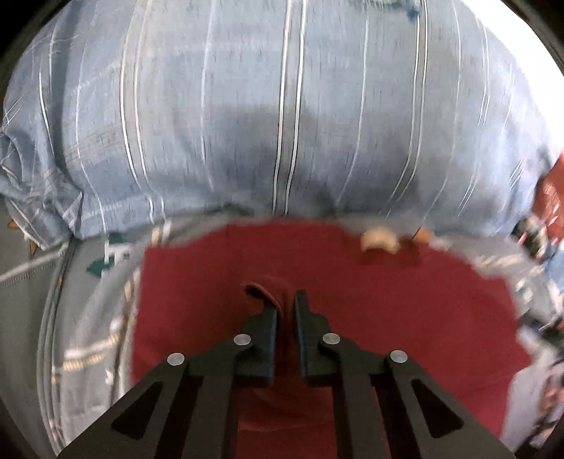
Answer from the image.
> Find the depth of the dark red garment at pixel <388, 303>. [centimeters] Leave out the unit.
15.2
> Distance from camera: which is greater, the big blue plaid pillow at pixel <282, 116> or point <311, 193>?
point <311, 193>
> Estimate how far from the lens point <454, 167> is. [centimeters] Leave out the unit.
18.7
